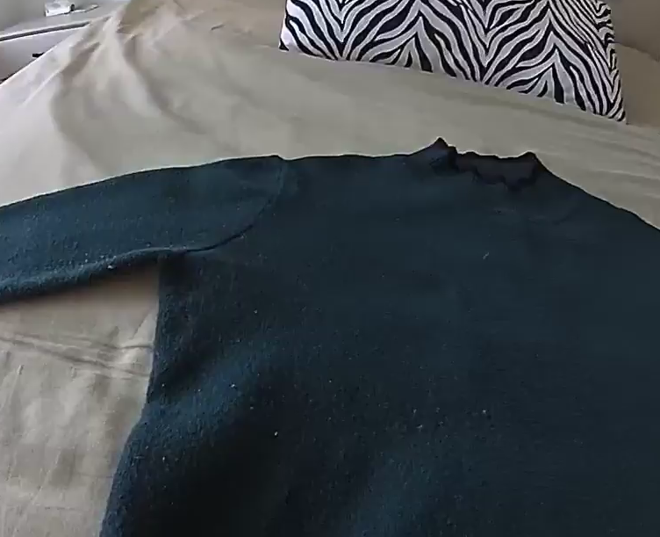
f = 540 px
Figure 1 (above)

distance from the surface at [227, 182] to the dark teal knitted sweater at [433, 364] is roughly 8.5 inches
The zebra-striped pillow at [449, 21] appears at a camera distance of 33.2 inches.
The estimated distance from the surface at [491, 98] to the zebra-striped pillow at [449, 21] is 7.8 inches.
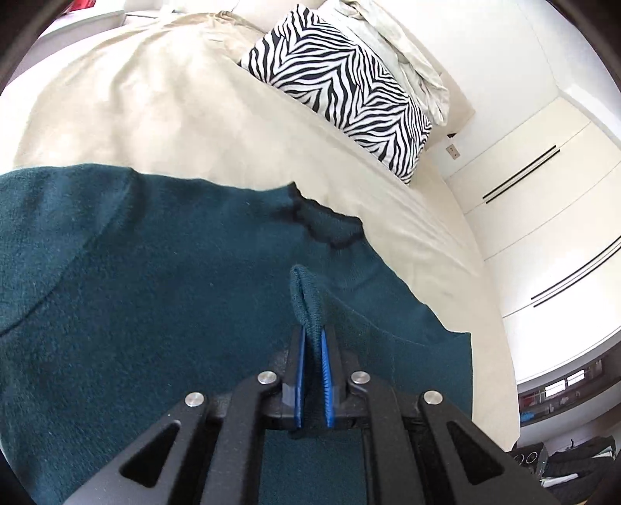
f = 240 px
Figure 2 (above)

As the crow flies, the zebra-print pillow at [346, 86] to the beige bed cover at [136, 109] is 20.7 inches.
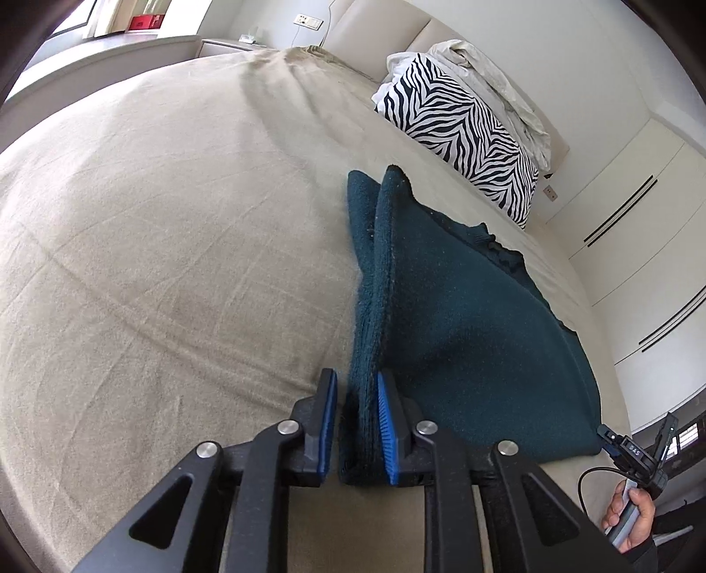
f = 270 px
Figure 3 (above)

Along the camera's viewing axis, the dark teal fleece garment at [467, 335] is 7.3 inches out.
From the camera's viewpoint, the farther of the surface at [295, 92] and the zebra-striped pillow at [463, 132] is the zebra-striped pillow at [463, 132].
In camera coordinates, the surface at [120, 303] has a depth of 3.4 inches.
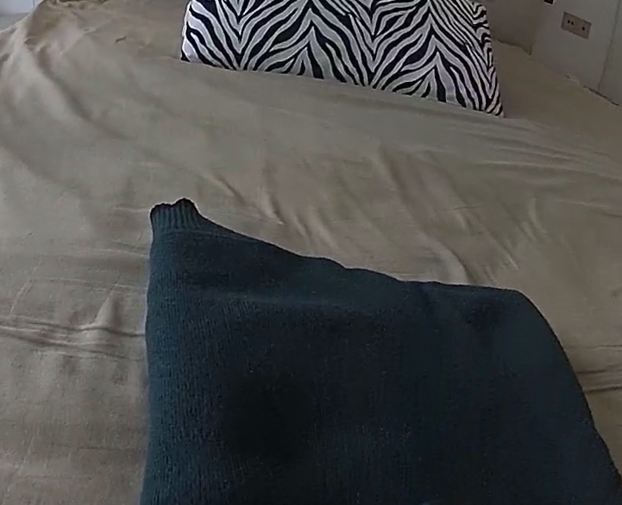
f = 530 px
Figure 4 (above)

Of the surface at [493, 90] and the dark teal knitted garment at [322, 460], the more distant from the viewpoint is the surface at [493, 90].
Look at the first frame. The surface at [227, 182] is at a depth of 16.1 inches.
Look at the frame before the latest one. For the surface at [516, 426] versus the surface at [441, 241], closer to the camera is the surface at [516, 426].
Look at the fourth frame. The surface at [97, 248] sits 13.8 inches from the camera.
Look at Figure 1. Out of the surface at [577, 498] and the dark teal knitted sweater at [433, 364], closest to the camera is the surface at [577, 498].
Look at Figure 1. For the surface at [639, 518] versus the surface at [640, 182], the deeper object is the surface at [640, 182].
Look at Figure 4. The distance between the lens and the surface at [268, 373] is 9.5 inches.
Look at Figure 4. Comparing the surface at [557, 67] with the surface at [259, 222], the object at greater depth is the surface at [557, 67].
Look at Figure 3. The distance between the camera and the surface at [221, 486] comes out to 2.3 inches.
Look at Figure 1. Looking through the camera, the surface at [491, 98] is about 29.4 inches away.
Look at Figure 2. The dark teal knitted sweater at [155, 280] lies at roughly 6.8 inches from the camera.
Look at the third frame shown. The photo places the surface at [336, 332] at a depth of 5.5 inches.
